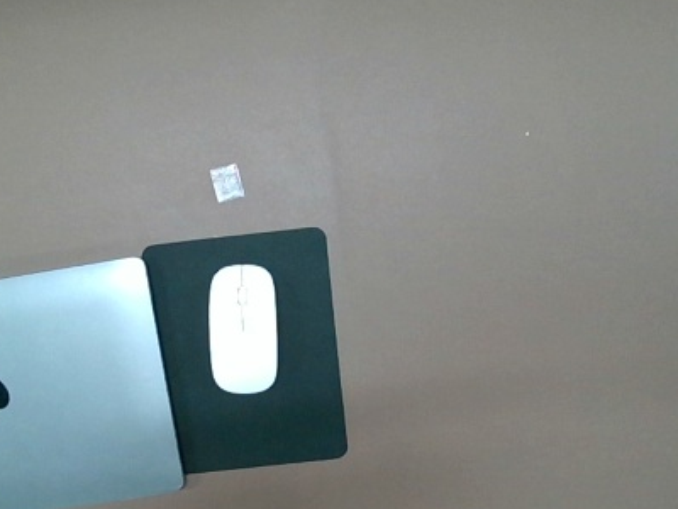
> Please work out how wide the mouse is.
2.3 inches
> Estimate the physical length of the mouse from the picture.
4.5 inches
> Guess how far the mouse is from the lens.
22.7 inches
